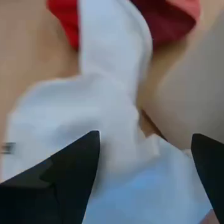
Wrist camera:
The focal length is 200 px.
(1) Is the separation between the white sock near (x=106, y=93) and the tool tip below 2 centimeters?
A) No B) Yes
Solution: A
